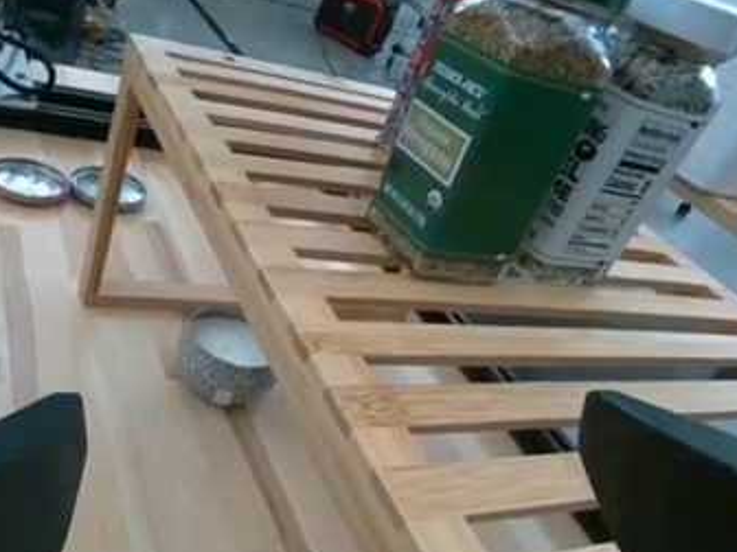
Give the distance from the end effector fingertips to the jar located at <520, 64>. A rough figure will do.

147 millimeters

